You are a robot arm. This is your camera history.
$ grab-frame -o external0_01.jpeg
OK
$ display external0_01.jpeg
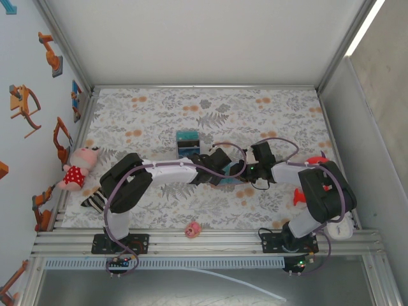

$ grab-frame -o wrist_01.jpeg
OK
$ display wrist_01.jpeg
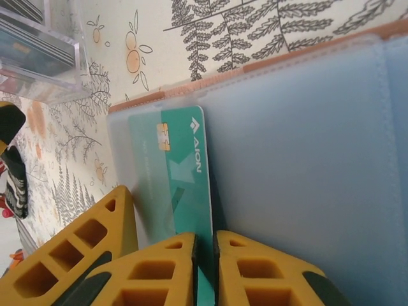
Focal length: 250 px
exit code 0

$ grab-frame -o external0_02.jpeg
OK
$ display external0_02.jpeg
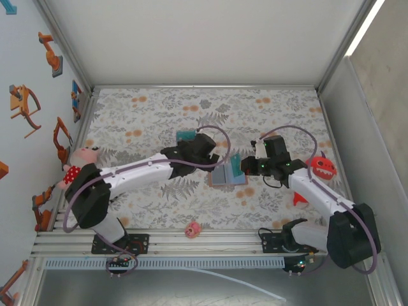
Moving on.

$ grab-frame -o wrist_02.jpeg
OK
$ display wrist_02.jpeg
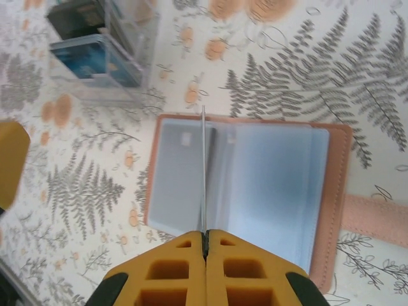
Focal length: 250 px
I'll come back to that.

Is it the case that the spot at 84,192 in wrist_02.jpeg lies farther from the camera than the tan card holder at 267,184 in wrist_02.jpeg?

yes

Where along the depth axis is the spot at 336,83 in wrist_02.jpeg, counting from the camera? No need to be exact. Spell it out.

one hundred fifty-nine millimetres

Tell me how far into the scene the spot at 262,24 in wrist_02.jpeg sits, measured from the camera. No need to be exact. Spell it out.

one hundred ninety millimetres

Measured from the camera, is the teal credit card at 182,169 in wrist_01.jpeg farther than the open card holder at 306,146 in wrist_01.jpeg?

yes

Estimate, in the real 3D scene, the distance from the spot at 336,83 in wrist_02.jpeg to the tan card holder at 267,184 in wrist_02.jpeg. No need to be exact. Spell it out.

seventy-nine millimetres

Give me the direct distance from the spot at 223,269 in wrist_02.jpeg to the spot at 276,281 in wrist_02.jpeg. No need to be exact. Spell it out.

fourteen millimetres

